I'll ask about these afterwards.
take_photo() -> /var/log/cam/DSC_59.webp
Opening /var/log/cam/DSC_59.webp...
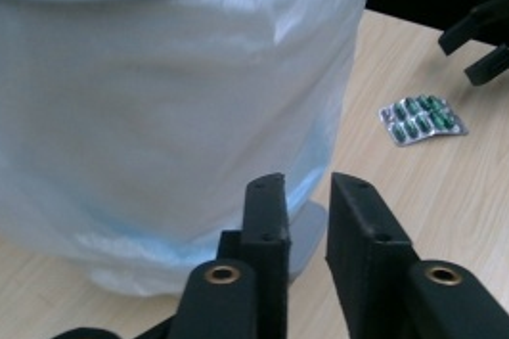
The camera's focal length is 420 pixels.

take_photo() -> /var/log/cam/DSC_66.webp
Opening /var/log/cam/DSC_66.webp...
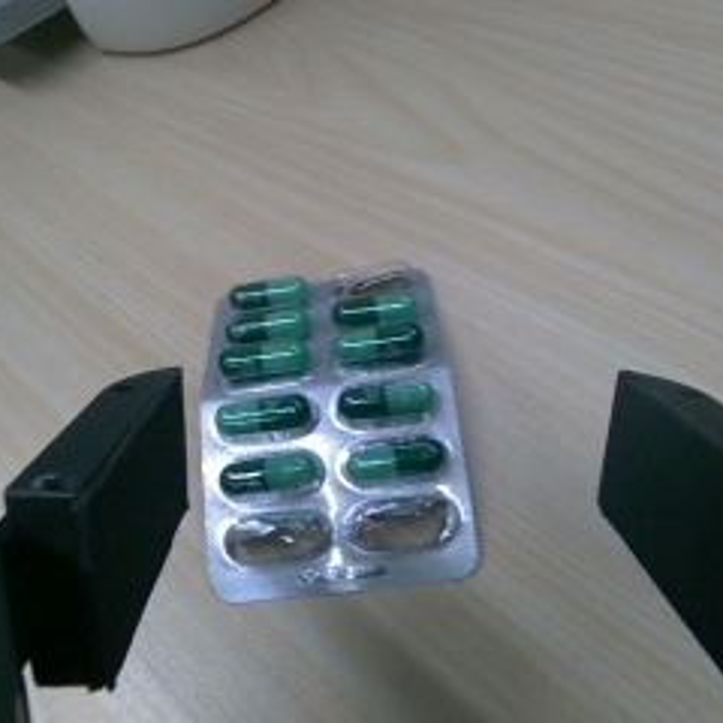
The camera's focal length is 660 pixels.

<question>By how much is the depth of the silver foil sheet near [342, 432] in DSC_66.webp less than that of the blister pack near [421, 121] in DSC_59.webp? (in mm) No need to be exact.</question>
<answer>279 mm.</answer>
